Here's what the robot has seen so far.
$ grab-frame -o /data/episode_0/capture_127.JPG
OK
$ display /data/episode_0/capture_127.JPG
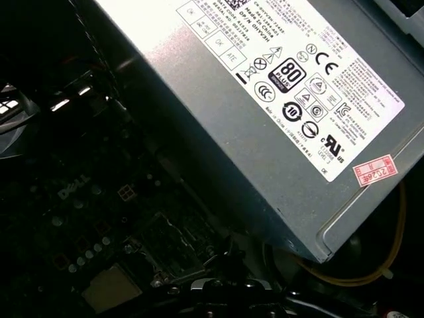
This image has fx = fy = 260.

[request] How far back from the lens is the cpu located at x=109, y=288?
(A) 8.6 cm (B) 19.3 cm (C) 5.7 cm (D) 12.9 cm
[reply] (B)
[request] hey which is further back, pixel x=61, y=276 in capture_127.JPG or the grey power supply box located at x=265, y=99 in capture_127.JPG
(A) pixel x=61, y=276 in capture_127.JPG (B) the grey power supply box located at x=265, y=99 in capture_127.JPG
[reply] (A)
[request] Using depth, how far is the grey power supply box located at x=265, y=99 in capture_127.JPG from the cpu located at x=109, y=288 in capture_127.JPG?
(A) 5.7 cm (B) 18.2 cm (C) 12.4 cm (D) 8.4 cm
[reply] (B)
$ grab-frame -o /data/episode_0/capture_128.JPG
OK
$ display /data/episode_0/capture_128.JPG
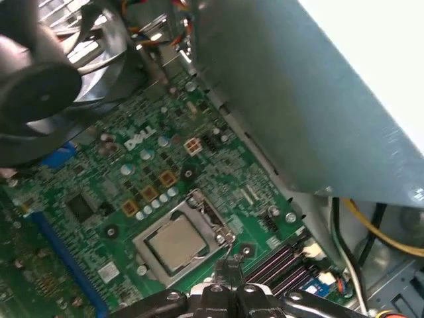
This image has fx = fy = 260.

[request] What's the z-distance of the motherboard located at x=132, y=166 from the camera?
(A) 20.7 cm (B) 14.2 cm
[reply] (A)
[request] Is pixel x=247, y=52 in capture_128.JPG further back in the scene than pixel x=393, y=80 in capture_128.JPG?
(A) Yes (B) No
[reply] (A)
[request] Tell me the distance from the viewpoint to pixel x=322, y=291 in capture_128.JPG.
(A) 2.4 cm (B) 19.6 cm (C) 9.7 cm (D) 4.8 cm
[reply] (B)
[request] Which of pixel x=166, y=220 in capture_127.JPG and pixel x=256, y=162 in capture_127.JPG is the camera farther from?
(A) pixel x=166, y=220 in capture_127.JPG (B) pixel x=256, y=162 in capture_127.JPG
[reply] (A)
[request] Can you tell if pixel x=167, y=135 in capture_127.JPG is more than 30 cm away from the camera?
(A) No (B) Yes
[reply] (A)
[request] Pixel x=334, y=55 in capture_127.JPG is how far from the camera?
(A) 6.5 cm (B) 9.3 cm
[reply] (B)
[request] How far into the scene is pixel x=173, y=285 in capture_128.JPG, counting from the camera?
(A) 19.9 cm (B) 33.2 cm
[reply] (A)
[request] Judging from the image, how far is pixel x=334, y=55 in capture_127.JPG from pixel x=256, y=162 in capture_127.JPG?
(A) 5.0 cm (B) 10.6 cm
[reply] (A)
